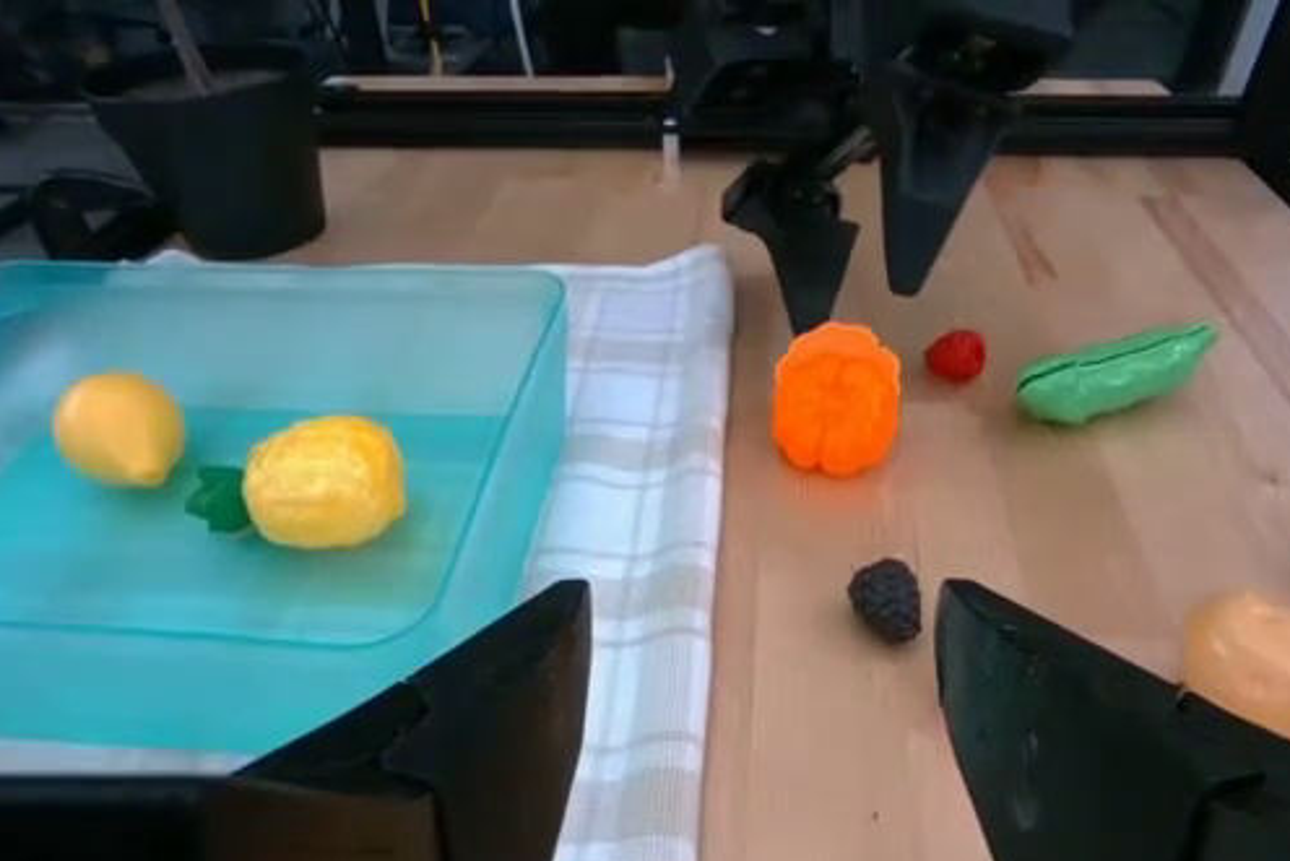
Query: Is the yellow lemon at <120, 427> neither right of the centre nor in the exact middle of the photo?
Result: Yes.
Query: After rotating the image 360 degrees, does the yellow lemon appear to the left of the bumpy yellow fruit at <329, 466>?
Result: Yes.
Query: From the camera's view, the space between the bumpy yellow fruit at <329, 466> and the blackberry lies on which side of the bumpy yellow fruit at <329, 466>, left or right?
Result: Right.
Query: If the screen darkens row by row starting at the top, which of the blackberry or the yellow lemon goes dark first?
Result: The yellow lemon.
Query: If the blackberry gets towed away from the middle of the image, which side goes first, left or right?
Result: Right.
